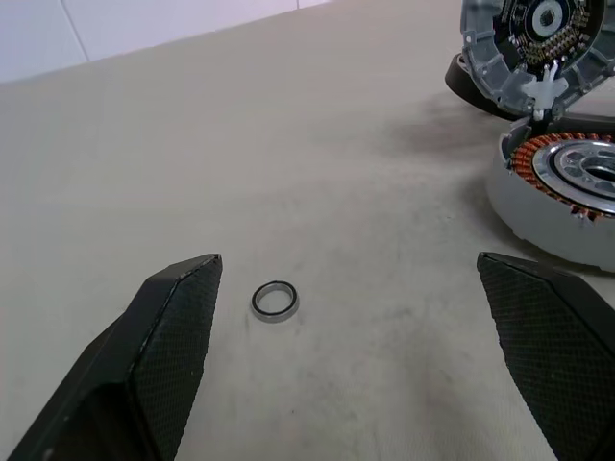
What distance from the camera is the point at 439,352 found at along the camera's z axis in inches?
4.96

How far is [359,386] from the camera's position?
12.1cm

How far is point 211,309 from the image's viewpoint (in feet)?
0.308

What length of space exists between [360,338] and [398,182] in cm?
10.3

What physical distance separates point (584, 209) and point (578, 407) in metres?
0.105

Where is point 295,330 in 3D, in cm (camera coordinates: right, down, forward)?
(-0.4, 3.7, 14.1)

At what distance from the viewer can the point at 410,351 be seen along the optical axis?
0.128 m

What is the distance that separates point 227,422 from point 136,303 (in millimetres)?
66

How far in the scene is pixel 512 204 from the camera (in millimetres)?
160

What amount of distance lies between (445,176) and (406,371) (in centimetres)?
12.2

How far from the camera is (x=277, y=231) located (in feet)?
0.616

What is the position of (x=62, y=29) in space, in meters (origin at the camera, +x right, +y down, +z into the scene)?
(-0.352, -0.295, 0.533)

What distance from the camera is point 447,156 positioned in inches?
8.80

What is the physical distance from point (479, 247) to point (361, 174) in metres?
0.081

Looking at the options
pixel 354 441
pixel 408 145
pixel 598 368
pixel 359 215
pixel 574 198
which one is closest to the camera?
pixel 598 368

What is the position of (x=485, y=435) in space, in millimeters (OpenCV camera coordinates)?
(50, 57, 104)

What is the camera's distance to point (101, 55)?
56.5 cm

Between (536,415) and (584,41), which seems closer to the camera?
(536,415)

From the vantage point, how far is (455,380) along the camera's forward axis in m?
0.118

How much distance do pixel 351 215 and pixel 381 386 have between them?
91 millimetres

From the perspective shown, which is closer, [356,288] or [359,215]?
[356,288]

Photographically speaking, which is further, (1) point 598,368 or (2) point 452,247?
(2) point 452,247

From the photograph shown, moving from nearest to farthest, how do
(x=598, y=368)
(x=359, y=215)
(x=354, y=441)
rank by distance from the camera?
1. (x=598, y=368)
2. (x=354, y=441)
3. (x=359, y=215)
